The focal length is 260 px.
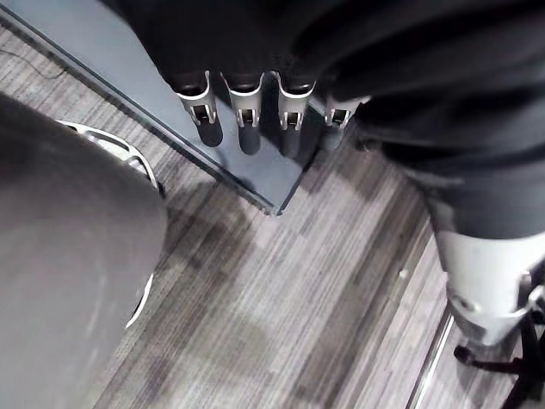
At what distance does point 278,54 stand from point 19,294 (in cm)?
12.9

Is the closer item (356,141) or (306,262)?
(306,262)

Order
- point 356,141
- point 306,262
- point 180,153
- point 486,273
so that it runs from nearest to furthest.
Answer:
point 486,273 → point 180,153 → point 306,262 → point 356,141

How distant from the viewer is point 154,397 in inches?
22.09

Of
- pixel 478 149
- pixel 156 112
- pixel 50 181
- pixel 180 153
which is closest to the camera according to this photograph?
pixel 478 149

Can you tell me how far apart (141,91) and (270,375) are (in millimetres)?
687

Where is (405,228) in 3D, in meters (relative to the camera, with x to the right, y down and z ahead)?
(0.436, 0.079, 0.844)

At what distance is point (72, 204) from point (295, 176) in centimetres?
43.2

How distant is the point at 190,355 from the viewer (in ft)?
1.930

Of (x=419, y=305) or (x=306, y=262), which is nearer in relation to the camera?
(x=306, y=262)

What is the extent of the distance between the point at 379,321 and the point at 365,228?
293mm

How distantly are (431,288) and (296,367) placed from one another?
1.780 feet

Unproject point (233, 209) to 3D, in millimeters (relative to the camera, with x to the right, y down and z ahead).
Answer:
(-93, 13, 631)

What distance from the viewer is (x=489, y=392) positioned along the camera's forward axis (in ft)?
3.468

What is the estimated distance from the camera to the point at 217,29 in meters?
0.070

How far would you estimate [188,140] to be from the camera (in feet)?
1.488

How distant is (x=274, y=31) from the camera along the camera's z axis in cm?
6.7

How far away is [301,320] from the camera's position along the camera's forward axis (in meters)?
0.690

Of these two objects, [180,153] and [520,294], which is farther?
[180,153]

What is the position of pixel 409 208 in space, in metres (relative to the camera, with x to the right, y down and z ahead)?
(0.452, 0.015, 0.853)

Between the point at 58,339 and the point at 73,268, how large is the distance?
0.033 meters

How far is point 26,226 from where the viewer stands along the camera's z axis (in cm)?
10.4

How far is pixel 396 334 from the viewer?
0.814 m
